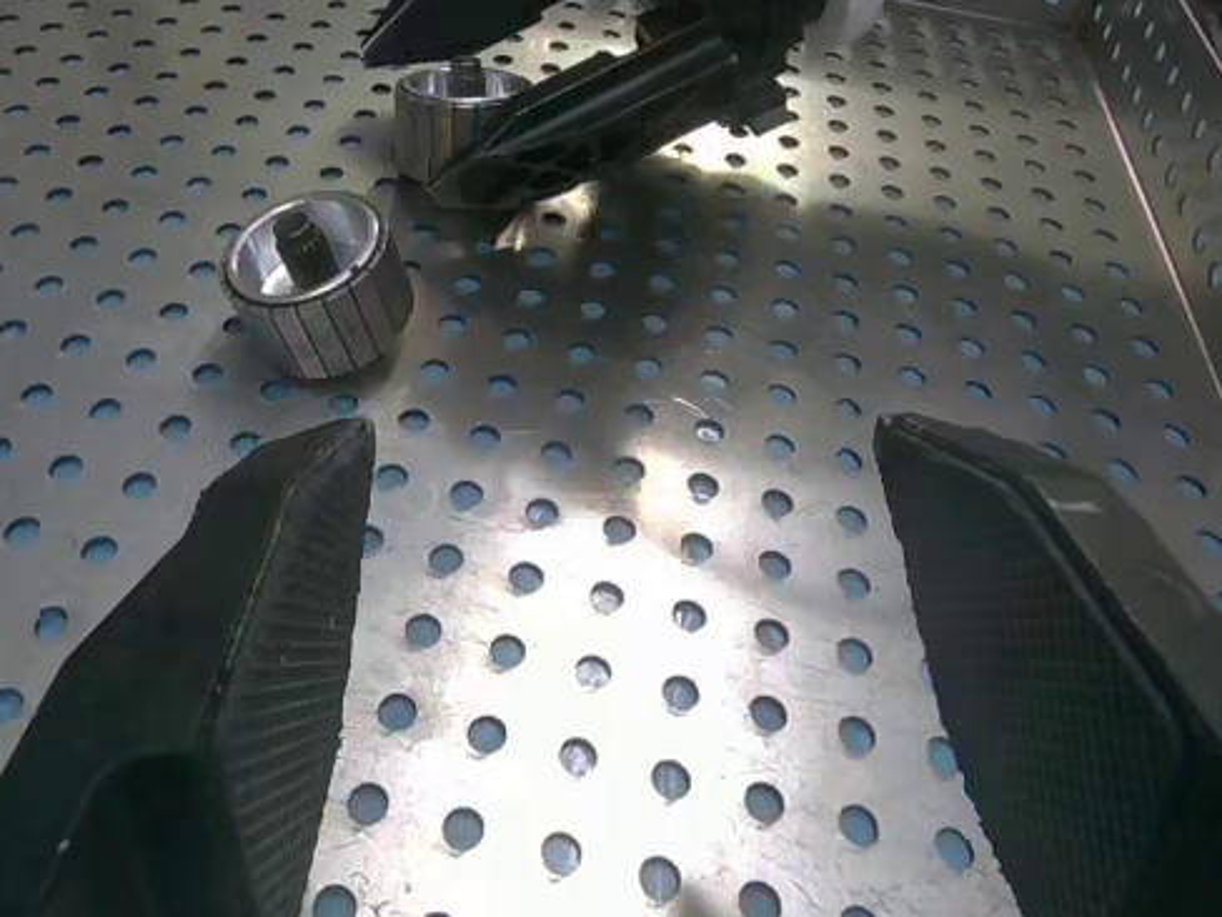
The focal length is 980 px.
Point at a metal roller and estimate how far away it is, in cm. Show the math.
Location: (316, 281)
Endpoints: (247, 322), (395, 248)
Span in the image = sqrt((395 - 247)**2 + (322 - 248)**2) = 165 px
True span ~ 3.2 cm
Distance = focal length * true span / span in the image = 980 * 3.2 / 165 = 19.0 cm
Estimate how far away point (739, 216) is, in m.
0.26
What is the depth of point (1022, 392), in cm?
21.9
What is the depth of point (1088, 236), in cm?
26.3
